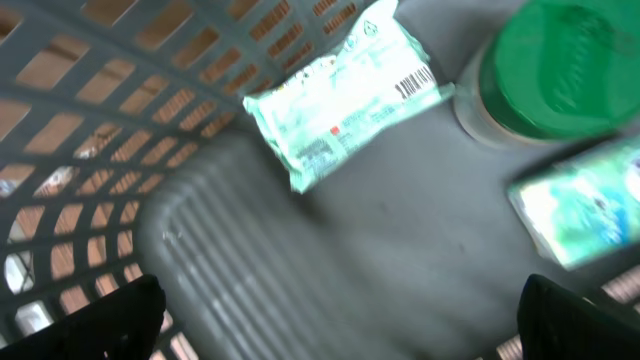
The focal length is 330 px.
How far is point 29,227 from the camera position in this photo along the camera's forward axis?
181 millimetres

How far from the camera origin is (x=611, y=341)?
61 mm

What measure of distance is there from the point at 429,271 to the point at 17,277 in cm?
25.1

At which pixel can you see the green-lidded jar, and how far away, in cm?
[560,65], 13.6 cm

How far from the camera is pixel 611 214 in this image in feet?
0.597

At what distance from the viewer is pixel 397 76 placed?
0.684 feet

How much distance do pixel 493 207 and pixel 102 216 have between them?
0.268 meters

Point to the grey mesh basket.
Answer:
(250, 290)

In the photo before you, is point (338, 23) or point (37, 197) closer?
point (37, 197)

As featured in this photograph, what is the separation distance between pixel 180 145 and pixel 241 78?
0.065 metres

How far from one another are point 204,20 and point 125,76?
43 mm

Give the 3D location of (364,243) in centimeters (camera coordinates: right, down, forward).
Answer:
(3.2, 4.6, 23.8)

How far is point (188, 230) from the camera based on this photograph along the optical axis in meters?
0.263

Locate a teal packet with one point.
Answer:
[586,204]

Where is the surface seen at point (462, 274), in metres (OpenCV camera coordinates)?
(0.098, 0.065, 0.224)

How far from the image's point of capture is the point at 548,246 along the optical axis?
194 mm

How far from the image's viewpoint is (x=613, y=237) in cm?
18.2

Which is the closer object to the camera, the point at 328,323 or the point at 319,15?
the point at 319,15

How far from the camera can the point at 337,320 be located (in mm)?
244

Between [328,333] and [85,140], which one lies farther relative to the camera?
[328,333]

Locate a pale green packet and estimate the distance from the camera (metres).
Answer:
(344,95), 0.211 metres
